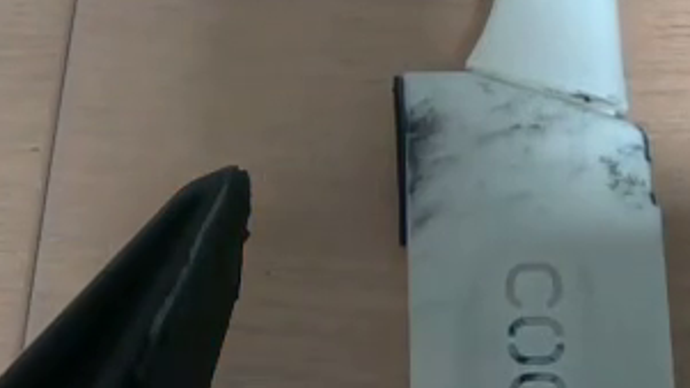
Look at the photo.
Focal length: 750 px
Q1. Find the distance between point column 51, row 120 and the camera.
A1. I'd say 6.5 in.

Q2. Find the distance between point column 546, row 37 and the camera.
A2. I'd say 5.3 in.

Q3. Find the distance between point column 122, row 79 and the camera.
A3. I'd say 6.6 in.

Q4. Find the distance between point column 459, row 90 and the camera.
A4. I'd say 5.2 in.

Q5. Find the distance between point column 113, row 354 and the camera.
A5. I'd say 3.6 in.

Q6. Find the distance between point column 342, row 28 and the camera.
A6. I'd say 6.5 in.

